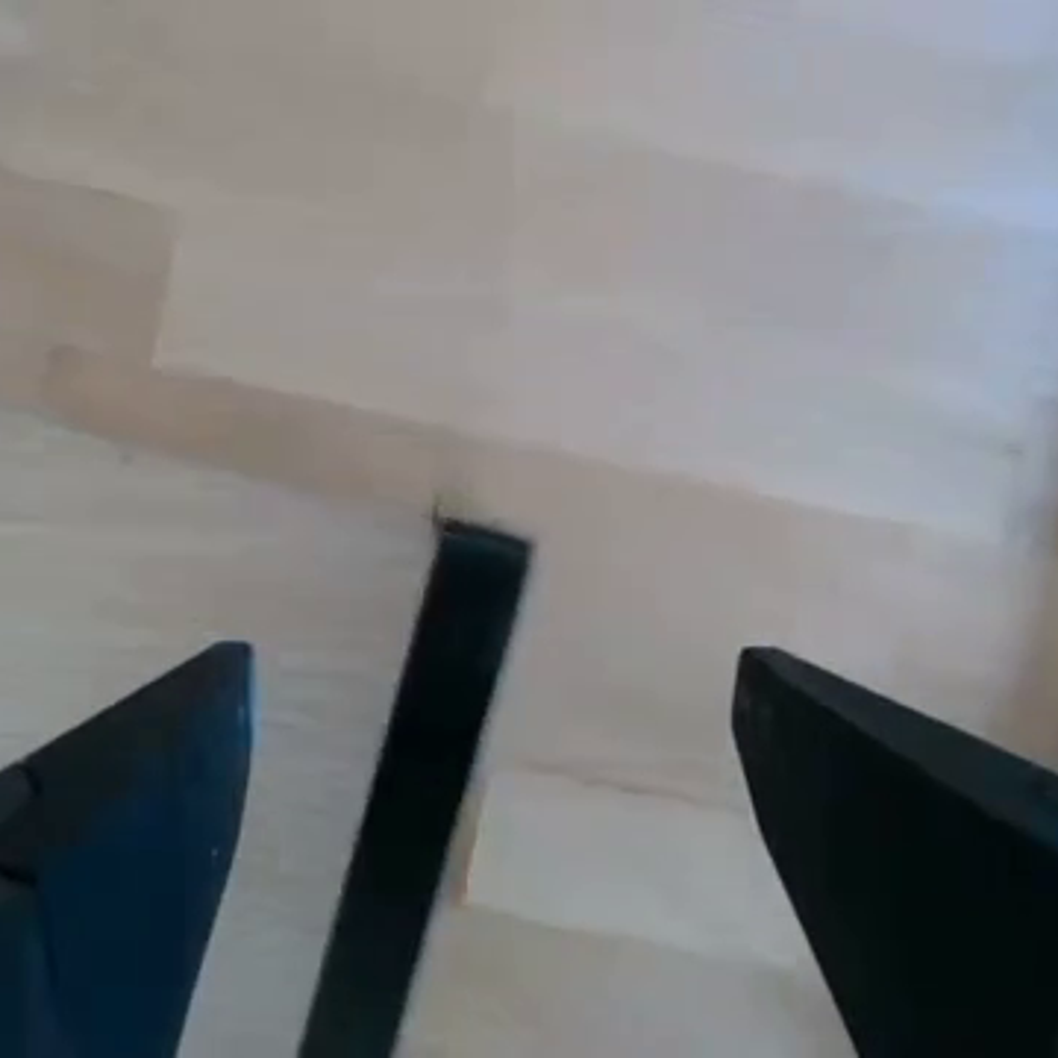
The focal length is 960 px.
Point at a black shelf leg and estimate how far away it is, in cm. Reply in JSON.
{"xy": [451, 750], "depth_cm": 29.0}
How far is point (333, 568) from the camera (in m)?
0.29
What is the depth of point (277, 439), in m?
0.29
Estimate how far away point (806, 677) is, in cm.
9.5
